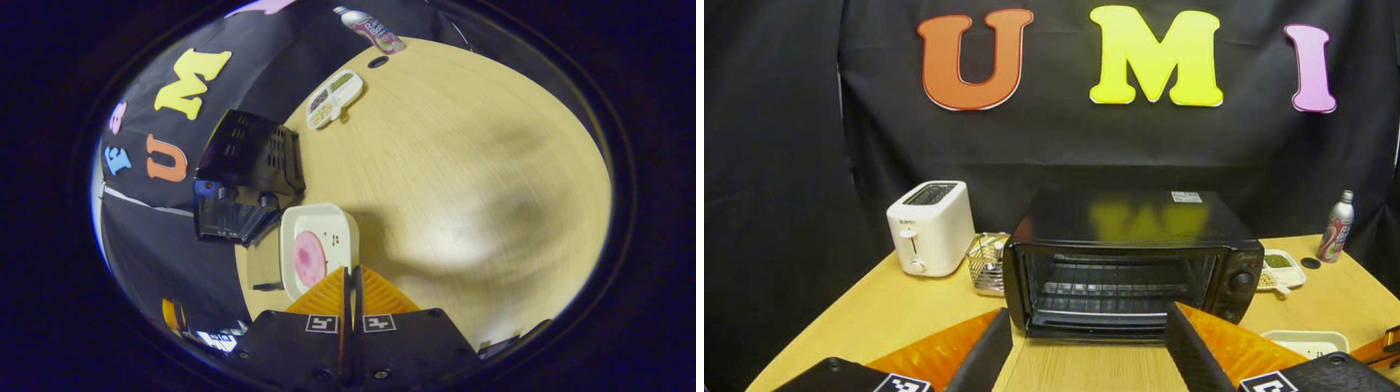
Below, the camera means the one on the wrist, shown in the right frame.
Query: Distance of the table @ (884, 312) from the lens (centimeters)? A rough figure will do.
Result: ~46 centimeters
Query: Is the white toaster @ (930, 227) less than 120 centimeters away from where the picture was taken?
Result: yes
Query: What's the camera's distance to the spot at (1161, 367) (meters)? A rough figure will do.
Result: ~0.35 meters
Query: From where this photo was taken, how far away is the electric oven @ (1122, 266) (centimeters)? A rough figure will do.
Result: ~52 centimeters
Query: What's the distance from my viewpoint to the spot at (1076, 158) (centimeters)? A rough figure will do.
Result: ~73 centimeters
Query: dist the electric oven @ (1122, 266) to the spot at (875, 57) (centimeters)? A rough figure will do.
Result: ~82 centimeters
